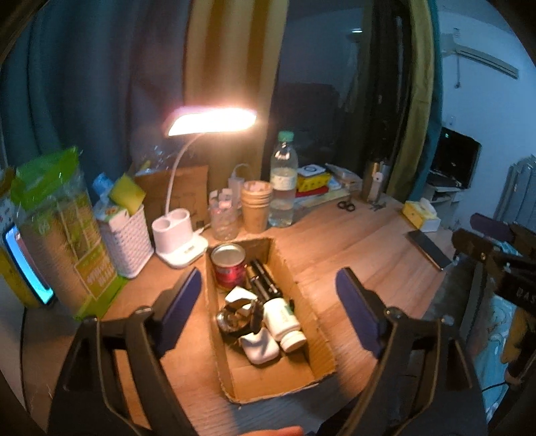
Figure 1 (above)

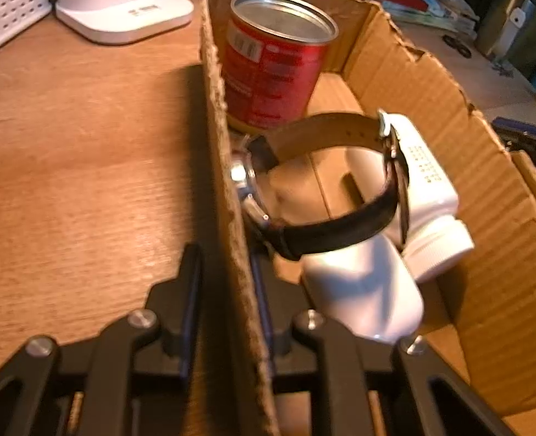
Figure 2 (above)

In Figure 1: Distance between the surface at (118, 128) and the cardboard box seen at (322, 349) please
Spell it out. Fifty-eight centimetres.
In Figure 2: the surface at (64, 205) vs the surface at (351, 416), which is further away The surface at (64, 205).
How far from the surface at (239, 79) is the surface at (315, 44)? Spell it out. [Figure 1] Fifty-eight centimetres.
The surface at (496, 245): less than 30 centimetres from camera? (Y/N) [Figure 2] Y.
